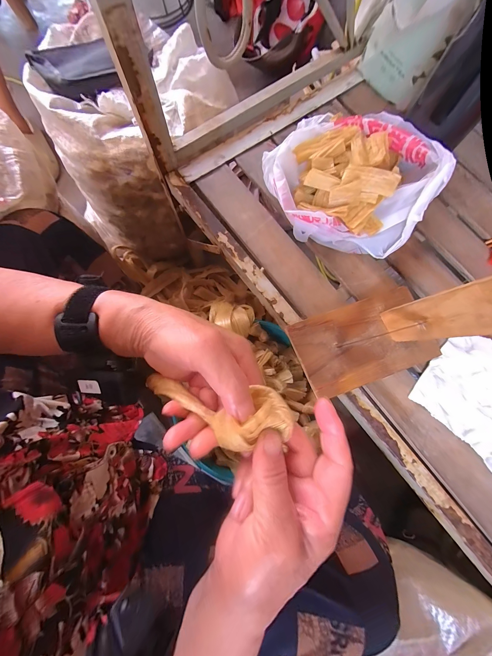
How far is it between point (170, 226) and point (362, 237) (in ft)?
1.387

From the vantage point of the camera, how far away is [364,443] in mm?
595

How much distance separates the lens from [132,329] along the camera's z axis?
0.610ft

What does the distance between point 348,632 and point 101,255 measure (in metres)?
0.524

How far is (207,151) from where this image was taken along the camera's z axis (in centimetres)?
38.5

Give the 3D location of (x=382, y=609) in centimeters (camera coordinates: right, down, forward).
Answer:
(12.9, 26.5, 23.2)

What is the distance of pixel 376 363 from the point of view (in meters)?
0.311

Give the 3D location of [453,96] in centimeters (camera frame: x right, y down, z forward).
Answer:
(21.8, -24.3, 25.8)

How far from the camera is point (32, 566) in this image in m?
0.163

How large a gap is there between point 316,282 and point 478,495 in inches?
12.56

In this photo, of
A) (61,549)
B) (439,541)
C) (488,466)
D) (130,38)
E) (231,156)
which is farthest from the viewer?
(439,541)

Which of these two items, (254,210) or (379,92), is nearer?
(254,210)

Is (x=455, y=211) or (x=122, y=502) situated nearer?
(x=122, y=502)

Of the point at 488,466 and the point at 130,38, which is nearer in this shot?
the point at 130,38

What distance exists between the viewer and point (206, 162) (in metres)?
0.382

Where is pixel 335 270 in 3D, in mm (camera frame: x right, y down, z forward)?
(126, -81, 347)

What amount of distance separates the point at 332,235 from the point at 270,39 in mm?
1111

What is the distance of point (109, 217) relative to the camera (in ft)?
1.770

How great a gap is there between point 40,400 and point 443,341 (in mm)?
527

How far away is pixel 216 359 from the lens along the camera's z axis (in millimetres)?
151

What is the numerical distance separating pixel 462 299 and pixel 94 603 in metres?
0.424

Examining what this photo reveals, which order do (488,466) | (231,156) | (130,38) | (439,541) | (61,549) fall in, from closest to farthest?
(61,549), (130,38), (488,466), (231,156), (439,541)

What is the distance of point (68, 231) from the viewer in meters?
0.346
